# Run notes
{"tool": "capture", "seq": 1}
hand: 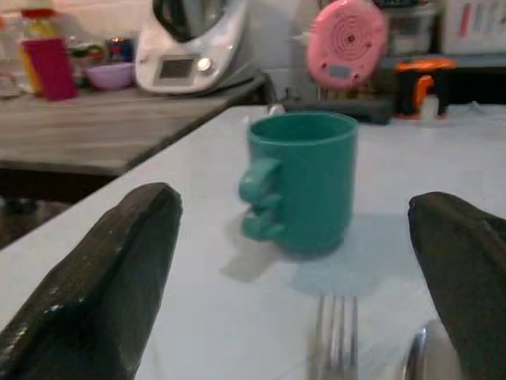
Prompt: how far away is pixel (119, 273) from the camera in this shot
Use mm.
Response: 64 mm.

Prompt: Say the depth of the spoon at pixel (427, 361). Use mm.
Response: 154 mm.

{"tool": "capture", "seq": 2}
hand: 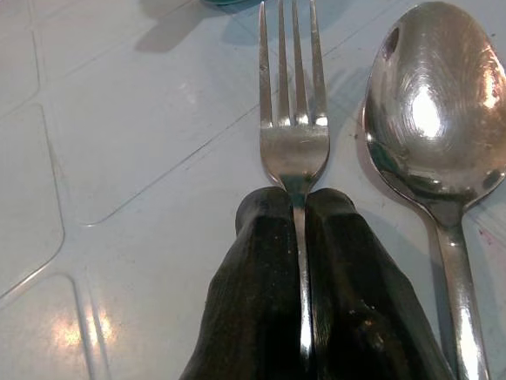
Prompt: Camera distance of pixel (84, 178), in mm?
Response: 134 mm.

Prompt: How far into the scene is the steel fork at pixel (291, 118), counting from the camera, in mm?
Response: 122 mm.

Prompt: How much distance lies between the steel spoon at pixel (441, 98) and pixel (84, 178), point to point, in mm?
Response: 124 mm.

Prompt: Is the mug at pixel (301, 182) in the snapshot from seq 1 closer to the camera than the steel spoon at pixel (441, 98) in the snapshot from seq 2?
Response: No.

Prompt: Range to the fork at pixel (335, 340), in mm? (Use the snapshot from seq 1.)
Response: 190 mm.

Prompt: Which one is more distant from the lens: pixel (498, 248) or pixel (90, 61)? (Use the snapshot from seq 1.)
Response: Pixel (90, 61).

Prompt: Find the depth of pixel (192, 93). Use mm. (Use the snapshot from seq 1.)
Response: 782 mm.

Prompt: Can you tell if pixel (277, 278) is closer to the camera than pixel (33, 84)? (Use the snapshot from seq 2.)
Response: Yes.

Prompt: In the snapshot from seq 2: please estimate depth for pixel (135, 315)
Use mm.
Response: 98 mm.

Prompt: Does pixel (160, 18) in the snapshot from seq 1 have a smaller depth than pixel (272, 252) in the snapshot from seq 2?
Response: No.

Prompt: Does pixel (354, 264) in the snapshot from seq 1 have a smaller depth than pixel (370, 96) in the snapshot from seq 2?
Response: No.

